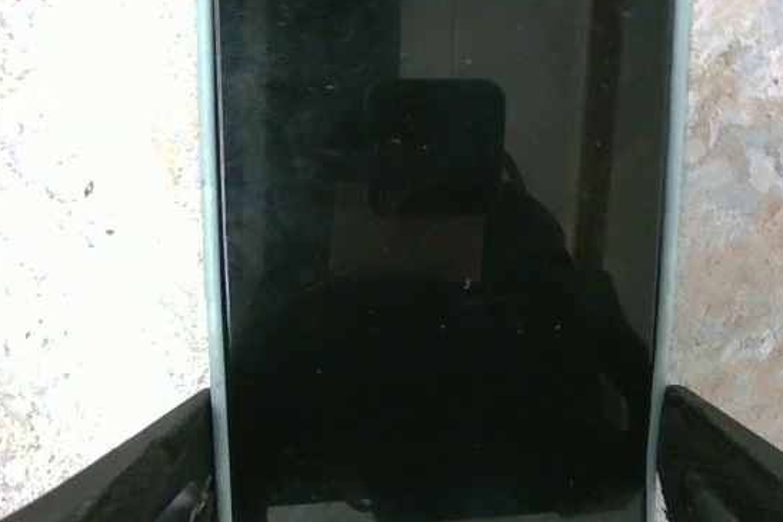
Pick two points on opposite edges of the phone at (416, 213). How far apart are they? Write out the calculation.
Real size ≈ 8.0 cm
Edge pixels: (205, 213), (676, 213)
Size in the image = 676 - 205 = 471 px
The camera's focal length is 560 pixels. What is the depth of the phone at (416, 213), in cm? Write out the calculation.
Distance = focal length * real size / size in the image = 560 * 8.0 / 471 = 9.5 cm
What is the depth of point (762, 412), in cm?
10.5
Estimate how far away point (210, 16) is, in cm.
8.9
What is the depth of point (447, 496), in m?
0.095
